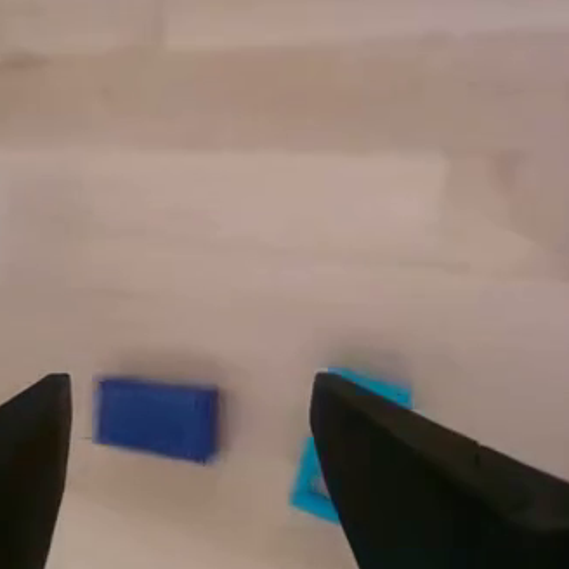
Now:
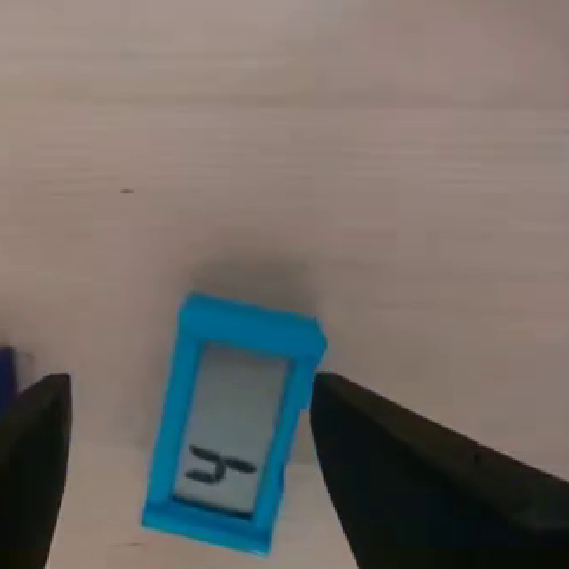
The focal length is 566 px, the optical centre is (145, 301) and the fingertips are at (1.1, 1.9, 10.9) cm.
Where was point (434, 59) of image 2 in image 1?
[486, 245]
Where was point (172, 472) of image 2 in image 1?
[309, 474]
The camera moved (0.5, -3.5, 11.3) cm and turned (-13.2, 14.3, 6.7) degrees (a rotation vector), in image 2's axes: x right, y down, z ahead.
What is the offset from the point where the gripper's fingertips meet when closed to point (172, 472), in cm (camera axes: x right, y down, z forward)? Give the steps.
Same point in image 1: (309, 474)
Lens distortion: small
Corrected for the turn = (309, 474) rotated by (13.2, -14.3, -6.7) degrees = (170, 324)
Parallax in y = 324 − 472 = -148 px
Pixels from centre = 324 − 301 = 23 px
Depth = (focal length × move down − pixels from centre × move ahead) ÷ parallax = (566 × (-3.5) − 23 × 11.3) ÷ (-148) = (-1981 − 259.9) ÷ (-148) = -2240.9 ÷ (-148) = 15.1 cm
Right of the camera = (x − centre x) × depth ÷ focal length = (172 − 145) × 15.1 ÷ 566 = 0.7 cm
Down from the camera = (y − centre y) × depth ÷ focal length = (472 − 301) × 15.1 ÷ 566 = 4.6 cm
From the fingertips = (right, down, depth) − fingertips = (0.7, 4.6, 15.1) − (1.1, 1.9, 10.9) = (-0.4, 2.7, 4.2) cm
Between the fingers? no
